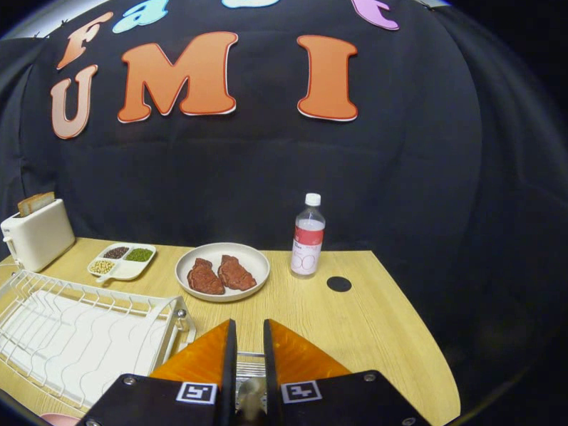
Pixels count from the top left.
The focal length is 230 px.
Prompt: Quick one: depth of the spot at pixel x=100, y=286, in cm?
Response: 33.5 cm

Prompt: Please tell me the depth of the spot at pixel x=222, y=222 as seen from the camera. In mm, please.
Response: 612 mm

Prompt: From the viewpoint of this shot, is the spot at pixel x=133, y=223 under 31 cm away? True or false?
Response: false

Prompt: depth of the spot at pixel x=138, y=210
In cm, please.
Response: 59.8 cm

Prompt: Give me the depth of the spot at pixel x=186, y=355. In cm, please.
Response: 8.6 cm

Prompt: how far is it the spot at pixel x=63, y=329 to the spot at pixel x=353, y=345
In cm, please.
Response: 46.6 cm

